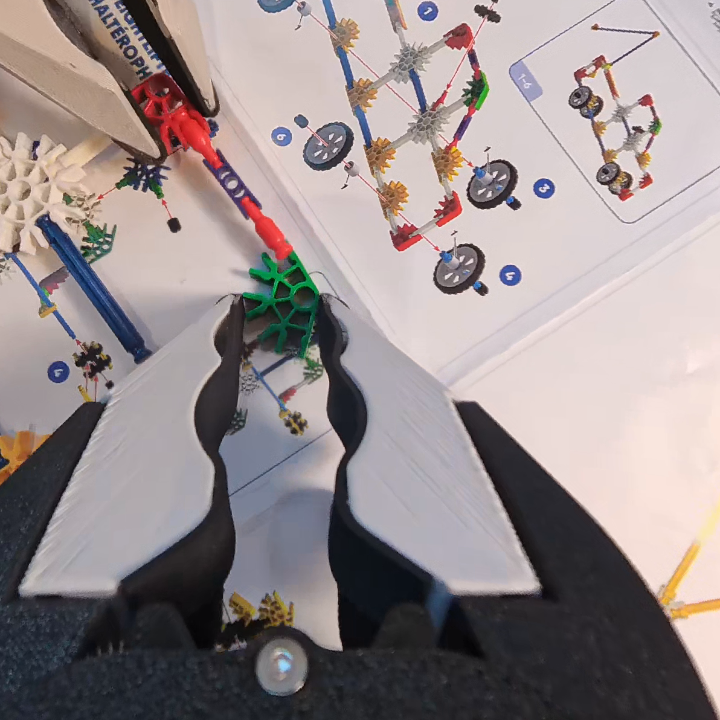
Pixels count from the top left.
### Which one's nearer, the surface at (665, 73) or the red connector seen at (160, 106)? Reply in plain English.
I'd say the red connector seen at (160, 106).

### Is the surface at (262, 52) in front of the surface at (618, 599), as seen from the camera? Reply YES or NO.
NO

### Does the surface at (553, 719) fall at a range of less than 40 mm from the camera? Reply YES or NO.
NO

